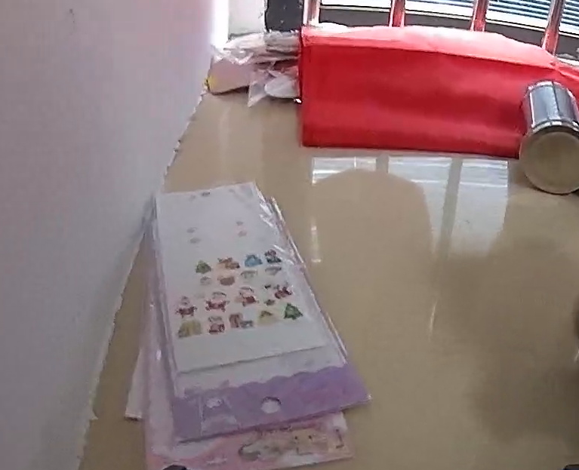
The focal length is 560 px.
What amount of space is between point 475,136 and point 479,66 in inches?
6.03

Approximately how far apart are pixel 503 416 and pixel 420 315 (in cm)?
7.9

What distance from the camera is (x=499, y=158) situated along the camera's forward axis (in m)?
0.490

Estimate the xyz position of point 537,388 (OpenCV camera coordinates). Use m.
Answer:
(0.123, 0.075, 0.254)

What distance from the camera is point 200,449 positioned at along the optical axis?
22.9 cm

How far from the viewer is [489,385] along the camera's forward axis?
0.258 meters

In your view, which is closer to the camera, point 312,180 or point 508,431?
point 508,431

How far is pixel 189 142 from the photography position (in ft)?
1.698

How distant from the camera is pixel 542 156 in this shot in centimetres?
42.3

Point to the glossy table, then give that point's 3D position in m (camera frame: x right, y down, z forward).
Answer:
[417, 251], at (0.082, 0.010, 0.358)

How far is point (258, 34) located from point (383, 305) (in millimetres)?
683

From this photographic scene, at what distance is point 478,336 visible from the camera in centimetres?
28.9

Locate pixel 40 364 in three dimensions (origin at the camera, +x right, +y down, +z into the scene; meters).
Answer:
(-0.099, 0.046, 0.202)

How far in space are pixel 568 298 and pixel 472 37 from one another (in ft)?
1.789

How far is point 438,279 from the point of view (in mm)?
333

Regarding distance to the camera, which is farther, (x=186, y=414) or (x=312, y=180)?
(x=312, y=180)

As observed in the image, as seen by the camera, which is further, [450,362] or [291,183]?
[291,183]

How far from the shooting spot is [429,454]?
0.225m
